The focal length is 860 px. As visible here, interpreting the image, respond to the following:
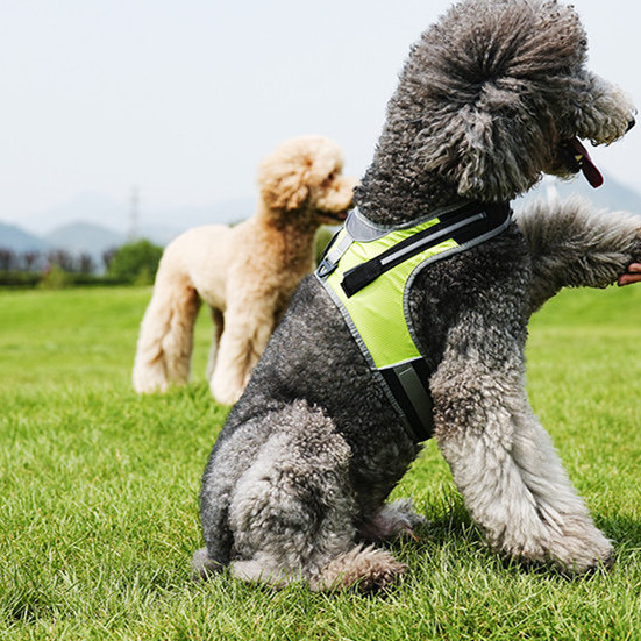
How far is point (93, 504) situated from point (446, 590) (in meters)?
2.17

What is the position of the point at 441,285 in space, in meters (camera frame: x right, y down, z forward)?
(0.45, -0.13, 3.15)

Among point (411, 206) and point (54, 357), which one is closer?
point (411, 206)

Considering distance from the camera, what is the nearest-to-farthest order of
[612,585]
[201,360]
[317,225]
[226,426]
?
[612,585] < [226,426] < [317,225] < [201,360]

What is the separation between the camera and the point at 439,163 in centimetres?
304

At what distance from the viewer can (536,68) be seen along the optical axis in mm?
2971

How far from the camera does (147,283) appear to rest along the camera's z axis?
1654 inches

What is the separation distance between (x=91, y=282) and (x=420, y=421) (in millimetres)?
44031

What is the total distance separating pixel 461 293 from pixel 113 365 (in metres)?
13.3

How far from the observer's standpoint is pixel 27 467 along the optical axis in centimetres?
537

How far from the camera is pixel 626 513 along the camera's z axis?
4118 millimetres

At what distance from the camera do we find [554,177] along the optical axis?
3348mm

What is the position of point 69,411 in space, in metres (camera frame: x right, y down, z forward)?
(-1.93, 0.70, 6.67)

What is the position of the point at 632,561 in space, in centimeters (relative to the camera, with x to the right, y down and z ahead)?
(119, 92, 328)

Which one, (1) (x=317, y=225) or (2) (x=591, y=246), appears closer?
(2) (x=591, y=246)

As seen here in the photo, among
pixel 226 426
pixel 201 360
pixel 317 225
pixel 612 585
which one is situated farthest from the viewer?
pixel 201 360

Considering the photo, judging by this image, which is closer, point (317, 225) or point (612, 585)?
point (612, 585)

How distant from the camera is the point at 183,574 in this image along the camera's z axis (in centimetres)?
364

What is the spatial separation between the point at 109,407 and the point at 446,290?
13.7 feet

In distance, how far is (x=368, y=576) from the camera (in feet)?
10.5

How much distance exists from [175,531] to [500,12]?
2.72 metres

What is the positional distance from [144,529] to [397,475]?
1.39 meters

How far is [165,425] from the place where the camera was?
244 inches
